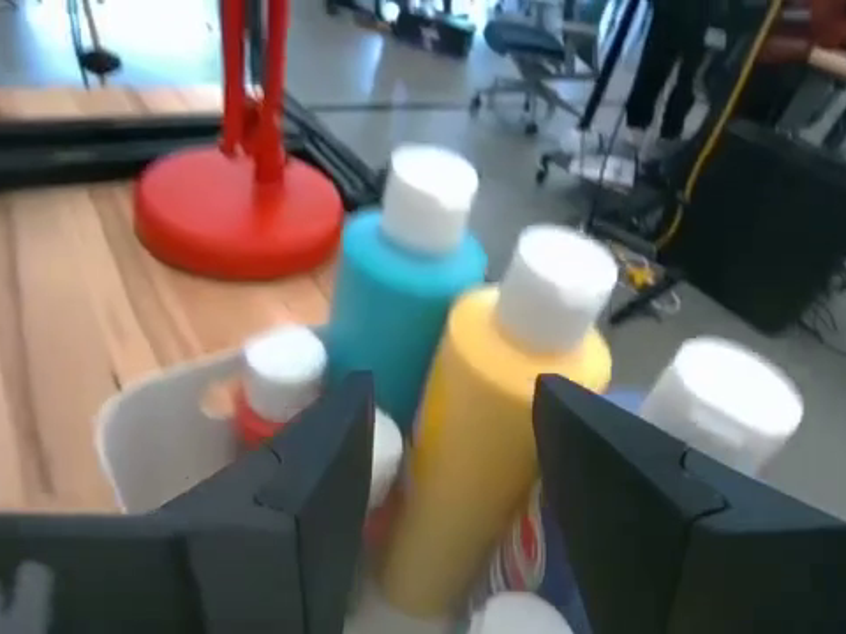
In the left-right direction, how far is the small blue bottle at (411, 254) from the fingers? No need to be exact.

left by 1 centimetre

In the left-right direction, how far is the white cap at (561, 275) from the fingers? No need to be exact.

right by 3 centimetres

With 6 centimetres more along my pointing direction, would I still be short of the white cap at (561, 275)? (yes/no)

no

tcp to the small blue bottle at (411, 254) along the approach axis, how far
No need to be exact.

8 centimetres

